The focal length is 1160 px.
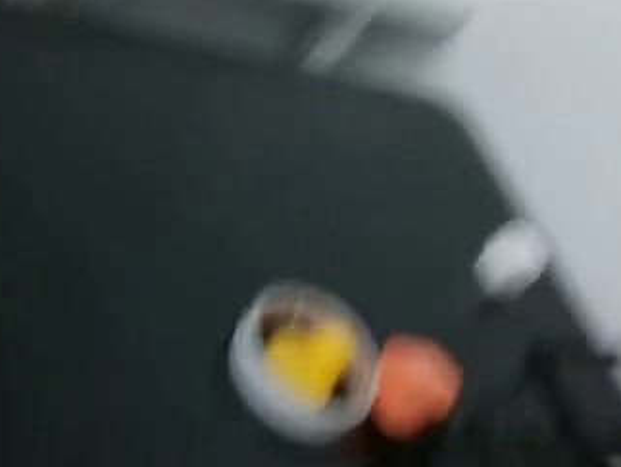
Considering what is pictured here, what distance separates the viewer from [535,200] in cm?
100.4

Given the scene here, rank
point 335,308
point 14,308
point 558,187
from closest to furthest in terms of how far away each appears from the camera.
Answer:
point 14,308 < point 335,308 < point 558,187

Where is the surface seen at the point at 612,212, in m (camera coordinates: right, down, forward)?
(0.237, -0.017, 0.949)

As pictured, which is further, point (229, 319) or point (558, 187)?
point (558, 187)

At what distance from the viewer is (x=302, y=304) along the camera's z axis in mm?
679

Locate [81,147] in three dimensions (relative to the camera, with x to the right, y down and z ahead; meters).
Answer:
(-0.134, -0.051, 0.674)

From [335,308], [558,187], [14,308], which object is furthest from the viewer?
[558,187]

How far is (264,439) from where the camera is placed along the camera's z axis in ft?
2.02

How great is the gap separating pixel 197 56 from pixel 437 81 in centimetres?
36.6

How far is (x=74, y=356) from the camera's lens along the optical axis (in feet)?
1.90

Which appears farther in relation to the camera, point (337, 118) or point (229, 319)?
point (337, 118)

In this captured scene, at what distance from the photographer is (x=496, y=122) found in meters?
1.04

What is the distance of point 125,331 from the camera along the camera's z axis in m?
0.61

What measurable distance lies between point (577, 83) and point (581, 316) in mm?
227

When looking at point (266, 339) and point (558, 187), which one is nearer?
point (266, 339)

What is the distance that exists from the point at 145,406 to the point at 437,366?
0.20m

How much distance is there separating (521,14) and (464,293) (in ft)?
1.13

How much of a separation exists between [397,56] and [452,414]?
0.49 m

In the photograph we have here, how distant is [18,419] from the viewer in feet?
1.77

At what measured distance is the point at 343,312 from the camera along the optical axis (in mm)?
707

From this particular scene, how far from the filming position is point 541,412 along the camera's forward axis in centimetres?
74.8

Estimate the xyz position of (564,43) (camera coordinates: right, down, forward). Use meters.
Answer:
(0.209, -0.158, 0.991)

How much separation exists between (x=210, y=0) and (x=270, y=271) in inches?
10.59
